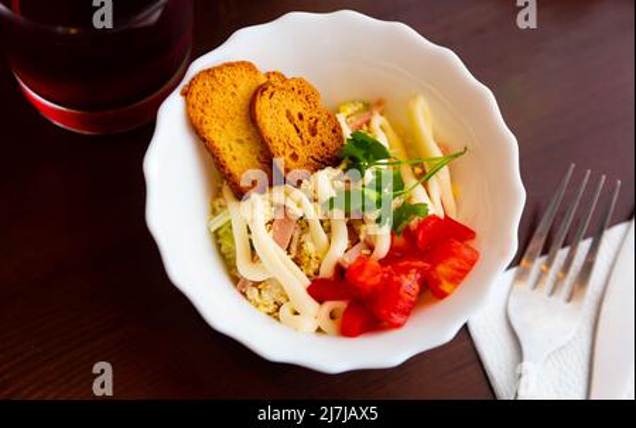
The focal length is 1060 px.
[request] Give me the range from the camera to the red tomato piece at column 448, row 266.
A) 16.5 inches B) 9.6 inches
[reply] A) 16.5 inches
[request] More than 2 inches wide: is that true of the fresh herb garnish at column 382, row 182?
A) Yes B) No
[reply] B) No
[request] How wide is the silver fork where the fingers would close on it, in inches?
[reply] 1.2 inches
[request] Is the width of the white ceramic bowl above 3 inches?
A) No B) Yes
[reply] B) Yes
[request] From this photo, how wide is the red tomato piece at column 448, row 266?
A) 0.7 inches B) 1.2 inches C) 2.2 inches
[reply] A) 0.7 inches
